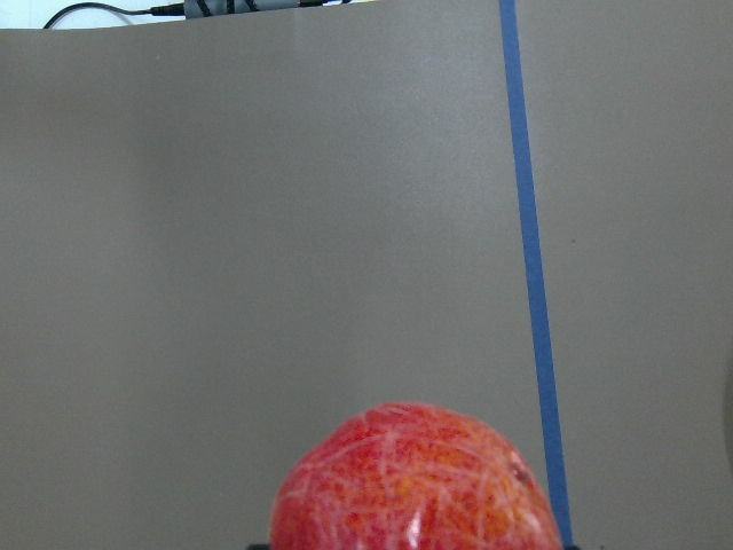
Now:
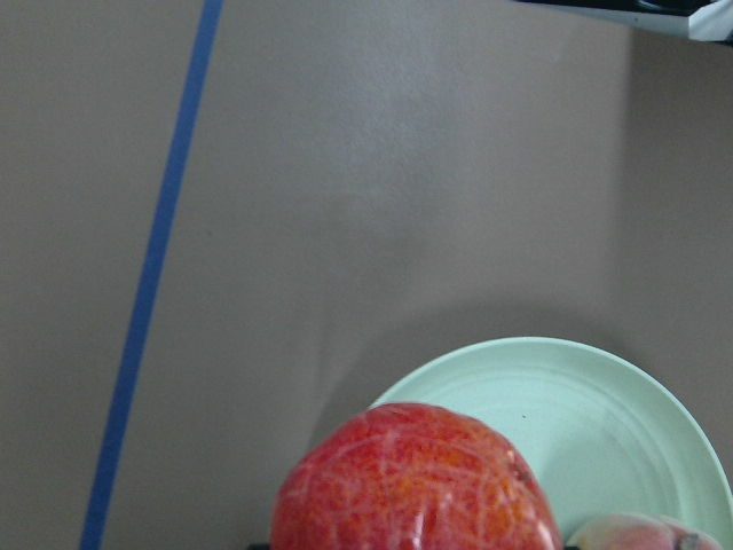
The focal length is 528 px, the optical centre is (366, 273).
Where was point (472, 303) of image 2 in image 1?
out of view
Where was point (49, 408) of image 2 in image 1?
[487, 420]
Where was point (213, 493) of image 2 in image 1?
[649, 468]
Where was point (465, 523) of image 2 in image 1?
moved
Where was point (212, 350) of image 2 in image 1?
[609, 341]
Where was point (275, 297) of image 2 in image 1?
[649, 282]
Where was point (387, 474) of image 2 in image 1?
moved
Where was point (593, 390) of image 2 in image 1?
out of view
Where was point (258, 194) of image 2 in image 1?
[606, 195]
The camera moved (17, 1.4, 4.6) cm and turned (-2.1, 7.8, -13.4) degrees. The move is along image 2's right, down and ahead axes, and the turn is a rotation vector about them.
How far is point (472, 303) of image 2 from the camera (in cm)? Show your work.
Match in image 1: out of view, so can't triangulate
Estimated depth ≈ 30.2 cm
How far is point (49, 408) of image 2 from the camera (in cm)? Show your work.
Match in image 1: (487, 420)
Lens distortion: small
Without the rotation = (487, 420) rotated by (2.1, -7.8, 13.4) degrees = (379, 412)
Shift in x = 379 - 49 = 330 px
Pixels from centre = 379 - 366 = 13 px
Depth = (focal length × move right - pixels from centre × move ahead) / shift = (528 × 17 - 13 × 4.6) / 330 = (8976 - 59.8) / 330 = 8916.2 / 330 = 27.0 cm
